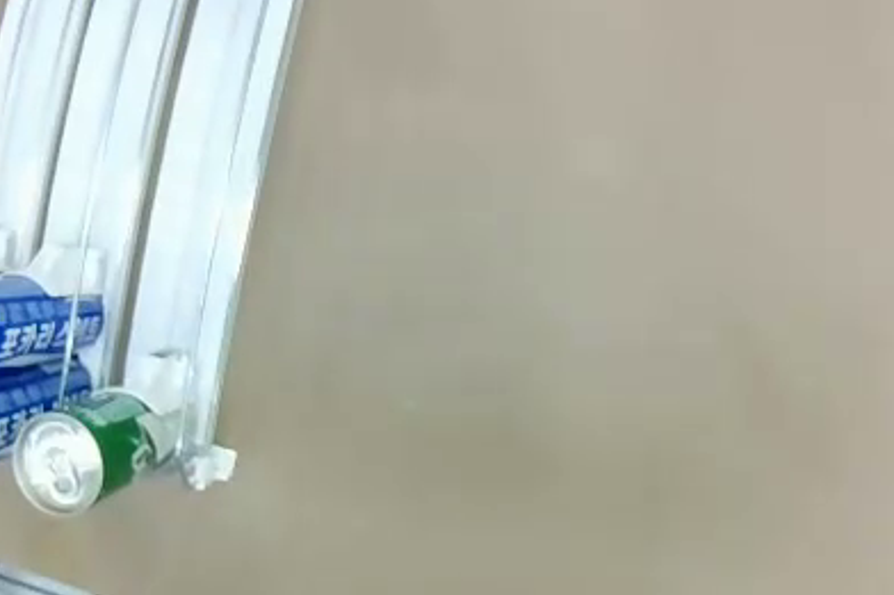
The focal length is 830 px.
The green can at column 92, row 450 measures 46 millimeters across.
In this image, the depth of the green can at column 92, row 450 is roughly 377 millimeters.
